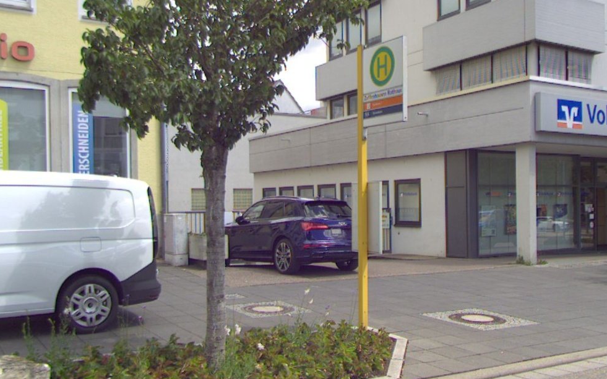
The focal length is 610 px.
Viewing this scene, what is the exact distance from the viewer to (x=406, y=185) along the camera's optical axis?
64.1 feet

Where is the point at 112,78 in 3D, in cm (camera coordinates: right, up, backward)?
(-160, 90, -512)

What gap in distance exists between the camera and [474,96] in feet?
53.7

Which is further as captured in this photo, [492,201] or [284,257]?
[492,201]

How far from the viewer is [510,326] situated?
799 cm

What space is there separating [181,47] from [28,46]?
31.2 ft

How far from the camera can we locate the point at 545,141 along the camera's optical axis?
662 inches

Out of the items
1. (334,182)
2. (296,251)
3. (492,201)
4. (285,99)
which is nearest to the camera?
(296,251)

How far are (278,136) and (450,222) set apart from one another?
390 inches

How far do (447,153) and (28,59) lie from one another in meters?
11.0

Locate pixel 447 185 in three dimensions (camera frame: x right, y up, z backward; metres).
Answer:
(4.08, 0.09, -17.38)

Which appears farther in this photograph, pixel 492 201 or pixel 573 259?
pixel 492 201

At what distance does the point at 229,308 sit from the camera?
27.5 ft

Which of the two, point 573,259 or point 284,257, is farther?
point 573,259

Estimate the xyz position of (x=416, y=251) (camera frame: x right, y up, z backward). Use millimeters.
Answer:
(3359, -1759, -18029)

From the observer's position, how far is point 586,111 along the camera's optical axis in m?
16.0

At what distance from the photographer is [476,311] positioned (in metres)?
8.63

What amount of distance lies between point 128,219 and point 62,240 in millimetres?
802

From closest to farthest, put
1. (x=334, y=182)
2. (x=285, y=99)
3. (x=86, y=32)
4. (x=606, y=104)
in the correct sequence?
1. (x=86, y=32)
2. (x=606, y=104)
3. (x=334, y=182)
4. (x=285, y=99)

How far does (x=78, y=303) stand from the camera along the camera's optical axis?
6872 millimetres

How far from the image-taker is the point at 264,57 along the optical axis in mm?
5601

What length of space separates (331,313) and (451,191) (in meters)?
9.96

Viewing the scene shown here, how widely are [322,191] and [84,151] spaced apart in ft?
36.9
